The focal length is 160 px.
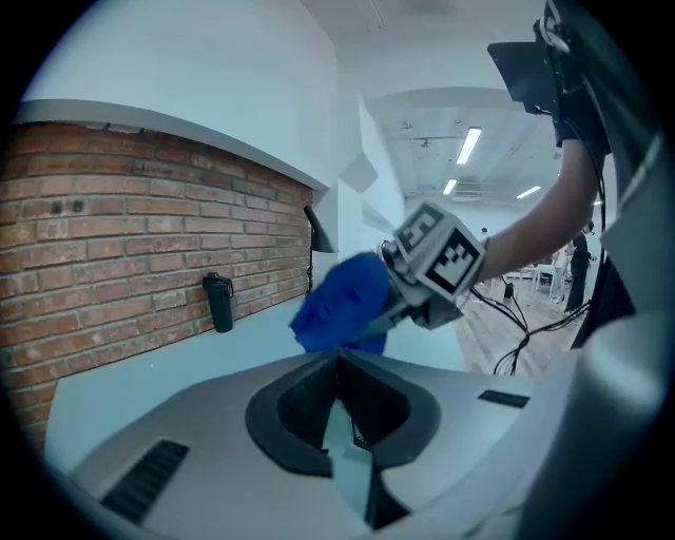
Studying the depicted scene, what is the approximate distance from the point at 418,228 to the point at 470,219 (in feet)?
23.081

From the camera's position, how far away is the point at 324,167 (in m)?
0.864

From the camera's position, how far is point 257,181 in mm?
631

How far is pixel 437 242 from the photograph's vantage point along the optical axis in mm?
123

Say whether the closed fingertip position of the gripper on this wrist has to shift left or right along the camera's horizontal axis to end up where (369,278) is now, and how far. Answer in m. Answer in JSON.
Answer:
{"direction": "right", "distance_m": 0.024}

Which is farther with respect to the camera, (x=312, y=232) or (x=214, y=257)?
(x=312, y=232)

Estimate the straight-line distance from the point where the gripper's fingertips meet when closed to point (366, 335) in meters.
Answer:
0.091

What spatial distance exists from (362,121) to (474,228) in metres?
6.407

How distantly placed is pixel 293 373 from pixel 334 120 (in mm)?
1348

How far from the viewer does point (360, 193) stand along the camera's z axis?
4.069ft

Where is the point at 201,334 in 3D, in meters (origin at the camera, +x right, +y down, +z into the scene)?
(-0.496, 0.242, 0.453)

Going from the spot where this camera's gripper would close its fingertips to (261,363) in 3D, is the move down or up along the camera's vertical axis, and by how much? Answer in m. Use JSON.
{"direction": "down", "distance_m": 0.205}

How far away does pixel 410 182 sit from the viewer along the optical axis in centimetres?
468.2

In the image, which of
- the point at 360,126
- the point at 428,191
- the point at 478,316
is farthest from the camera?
the point at 428,191

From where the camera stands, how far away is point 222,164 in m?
0.467

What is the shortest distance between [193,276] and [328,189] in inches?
34.17

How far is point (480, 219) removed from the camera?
184.44 inches

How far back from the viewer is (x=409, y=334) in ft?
1.741

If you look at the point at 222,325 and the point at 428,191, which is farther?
the point at 428,191

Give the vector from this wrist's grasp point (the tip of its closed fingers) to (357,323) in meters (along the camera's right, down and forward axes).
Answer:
(0.013, 0.005, 0.055)

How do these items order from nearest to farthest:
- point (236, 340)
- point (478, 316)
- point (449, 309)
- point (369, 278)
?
point (369, 278) → point (449, 309) → point (236, 340) → point (478, 316)

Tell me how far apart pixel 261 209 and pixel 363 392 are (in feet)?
2.562

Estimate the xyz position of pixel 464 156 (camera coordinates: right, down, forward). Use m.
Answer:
(2.981, -2.644, 2.686)

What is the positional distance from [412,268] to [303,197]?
93.9 centimetres

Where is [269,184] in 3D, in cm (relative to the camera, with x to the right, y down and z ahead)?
(-33.3, -41.4, 68.9)

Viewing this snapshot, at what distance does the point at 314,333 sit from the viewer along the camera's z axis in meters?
0.178

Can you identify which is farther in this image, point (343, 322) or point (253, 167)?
point (253, 167)
